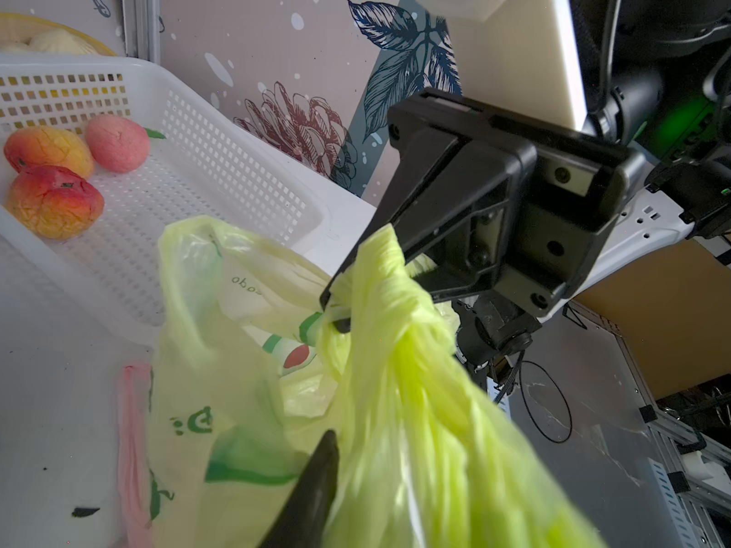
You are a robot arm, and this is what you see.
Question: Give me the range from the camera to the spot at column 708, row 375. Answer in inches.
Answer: 36.1

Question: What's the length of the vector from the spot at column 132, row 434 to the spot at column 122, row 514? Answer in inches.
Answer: 2.2

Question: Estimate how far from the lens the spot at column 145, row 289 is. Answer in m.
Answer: 0.360

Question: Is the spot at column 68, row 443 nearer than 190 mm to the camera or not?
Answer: no

